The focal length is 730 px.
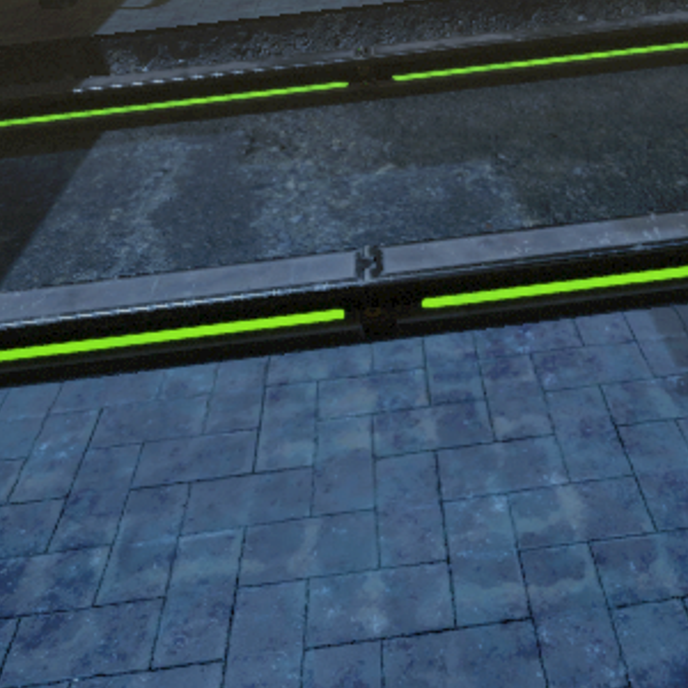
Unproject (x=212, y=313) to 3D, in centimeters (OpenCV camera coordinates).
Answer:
(-127, -36, 758)

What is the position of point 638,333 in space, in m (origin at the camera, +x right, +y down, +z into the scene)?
(2.35, -0.09, 5.61)

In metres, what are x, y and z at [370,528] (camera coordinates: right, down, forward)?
(0.20, 1.11, 4.74)

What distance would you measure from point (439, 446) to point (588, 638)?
1.57 m

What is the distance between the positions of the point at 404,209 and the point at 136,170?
15.3 ft

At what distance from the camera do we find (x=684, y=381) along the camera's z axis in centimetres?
515

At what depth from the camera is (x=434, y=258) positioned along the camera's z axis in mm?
7453

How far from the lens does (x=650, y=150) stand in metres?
9.92

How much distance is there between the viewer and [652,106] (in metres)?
11.0

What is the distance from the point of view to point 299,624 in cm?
437

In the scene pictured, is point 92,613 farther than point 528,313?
No

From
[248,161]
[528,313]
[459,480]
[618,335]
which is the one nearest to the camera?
[459,480]

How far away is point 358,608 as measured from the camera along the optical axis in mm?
4366

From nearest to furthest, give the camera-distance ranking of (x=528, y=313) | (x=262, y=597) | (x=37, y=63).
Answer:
1. (x=262, y=597)
2. (x=528, y=313)
3. (x=37, y=63)

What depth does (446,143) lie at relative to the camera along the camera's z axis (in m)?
11.0

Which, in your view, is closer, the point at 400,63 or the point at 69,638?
the point at 69,638

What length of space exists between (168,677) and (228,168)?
844 centimetres

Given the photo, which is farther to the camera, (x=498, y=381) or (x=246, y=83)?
(x=246, y=83)

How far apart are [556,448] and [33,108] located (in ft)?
39.3

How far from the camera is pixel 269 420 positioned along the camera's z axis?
560cm

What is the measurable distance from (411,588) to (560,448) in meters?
1.37

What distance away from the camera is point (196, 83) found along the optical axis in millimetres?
12747

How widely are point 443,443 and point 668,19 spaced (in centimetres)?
1063
